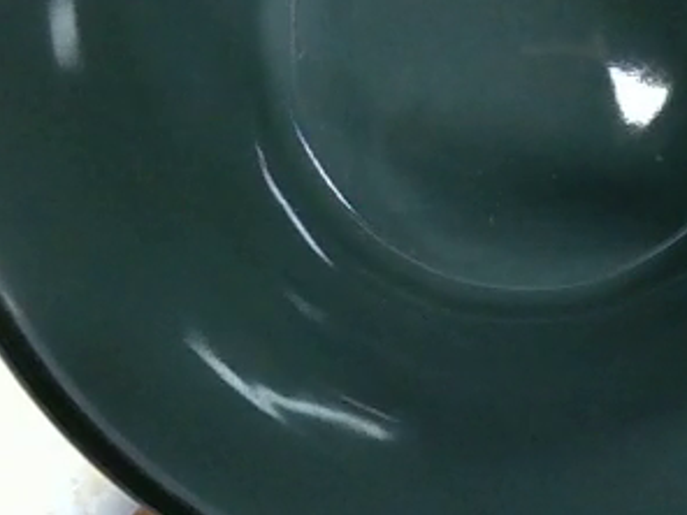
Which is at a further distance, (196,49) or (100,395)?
(196,49)

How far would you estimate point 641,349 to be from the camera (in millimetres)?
108

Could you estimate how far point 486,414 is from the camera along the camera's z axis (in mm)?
106

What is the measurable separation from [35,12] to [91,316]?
0.03 metres

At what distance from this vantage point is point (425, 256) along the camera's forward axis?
0.409 feet

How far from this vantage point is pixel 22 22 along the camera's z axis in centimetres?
9.2

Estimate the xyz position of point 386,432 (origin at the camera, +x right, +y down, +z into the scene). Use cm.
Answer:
(0.5, 1.8, 10.3)

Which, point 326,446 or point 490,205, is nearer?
point 326,446

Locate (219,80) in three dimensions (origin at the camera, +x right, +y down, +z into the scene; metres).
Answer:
(-0.013, -0.019, 0.119)

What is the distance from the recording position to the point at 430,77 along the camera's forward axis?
12.4cm

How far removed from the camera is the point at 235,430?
0.306 ft

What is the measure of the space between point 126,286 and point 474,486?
0.122 feet

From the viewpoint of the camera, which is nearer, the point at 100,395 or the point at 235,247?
the point at 100,395

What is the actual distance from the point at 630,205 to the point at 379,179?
0.03m

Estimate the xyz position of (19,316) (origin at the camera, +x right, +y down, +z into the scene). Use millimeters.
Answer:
(-24, 5, 83)

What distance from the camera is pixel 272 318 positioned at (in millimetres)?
109

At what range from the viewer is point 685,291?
4.39 inches

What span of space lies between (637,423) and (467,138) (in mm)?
43

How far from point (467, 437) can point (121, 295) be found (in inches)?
1.43

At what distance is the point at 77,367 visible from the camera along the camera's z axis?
0.278 feet
